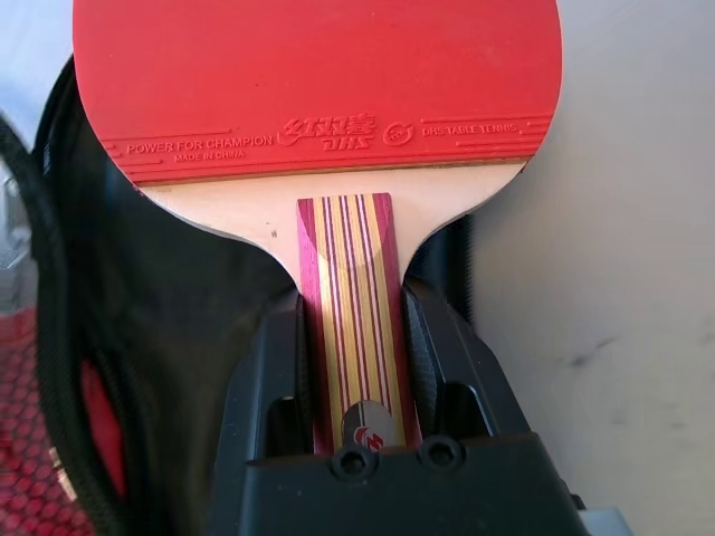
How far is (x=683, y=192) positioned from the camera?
0.171 m

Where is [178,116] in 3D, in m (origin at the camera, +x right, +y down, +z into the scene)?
(-0.043, -0.038, 0.109)

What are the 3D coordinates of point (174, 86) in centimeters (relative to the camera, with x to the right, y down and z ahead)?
(-4.4, -4.5, 10.8)

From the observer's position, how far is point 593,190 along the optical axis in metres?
0.173

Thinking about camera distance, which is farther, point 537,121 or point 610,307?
point 610,307

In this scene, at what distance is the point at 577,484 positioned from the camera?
15.2cm

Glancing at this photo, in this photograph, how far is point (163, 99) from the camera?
108 millimetres

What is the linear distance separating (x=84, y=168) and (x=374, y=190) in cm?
13.9

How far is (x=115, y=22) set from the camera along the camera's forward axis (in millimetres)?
106

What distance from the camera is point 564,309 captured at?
0.540ft

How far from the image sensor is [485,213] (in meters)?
0.174

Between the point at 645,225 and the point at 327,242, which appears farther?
the point at 645,225

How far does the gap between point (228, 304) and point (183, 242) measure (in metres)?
0.031

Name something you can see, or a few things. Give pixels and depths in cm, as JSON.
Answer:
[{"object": "striped wooden handle", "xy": [349, 300], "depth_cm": 10.6}]

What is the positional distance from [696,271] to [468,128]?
0.117 metres

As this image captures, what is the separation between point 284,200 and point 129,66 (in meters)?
0.050

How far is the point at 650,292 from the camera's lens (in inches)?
6.44
